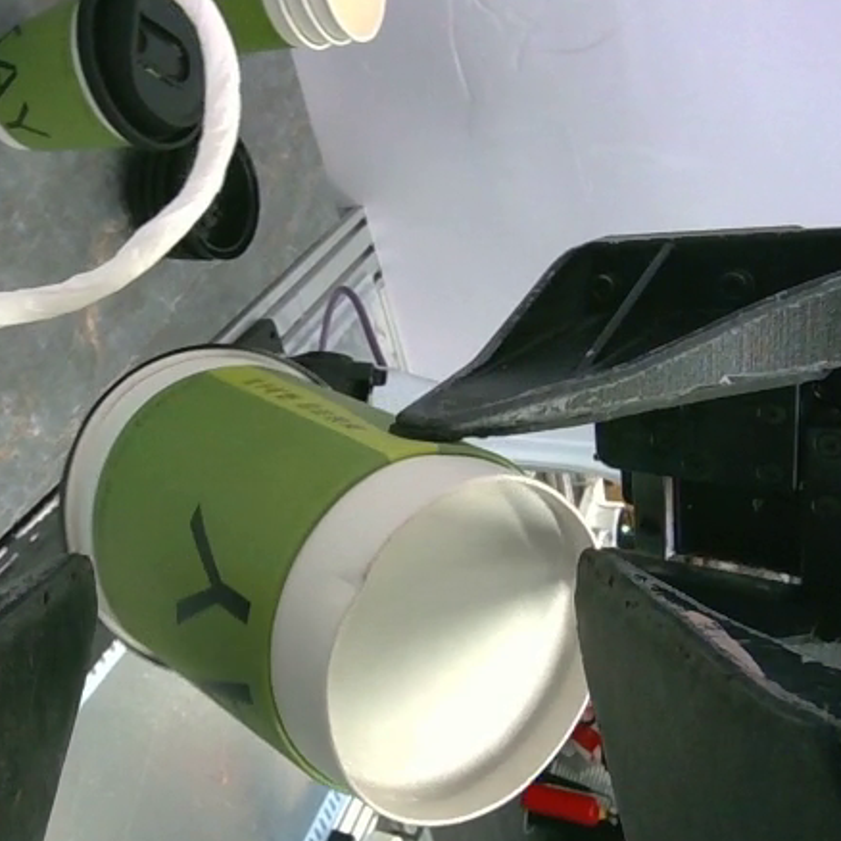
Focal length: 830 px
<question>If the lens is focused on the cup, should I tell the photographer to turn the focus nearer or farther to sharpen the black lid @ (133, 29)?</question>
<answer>Farther</answer>
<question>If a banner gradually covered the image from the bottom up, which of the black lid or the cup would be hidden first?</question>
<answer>The cup</answer>
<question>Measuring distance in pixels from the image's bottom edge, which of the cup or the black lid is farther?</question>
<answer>The black lid</answer>
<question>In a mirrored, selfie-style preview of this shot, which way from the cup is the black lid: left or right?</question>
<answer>Right</answer>
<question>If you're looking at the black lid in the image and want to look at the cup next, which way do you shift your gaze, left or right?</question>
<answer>Right</answer>
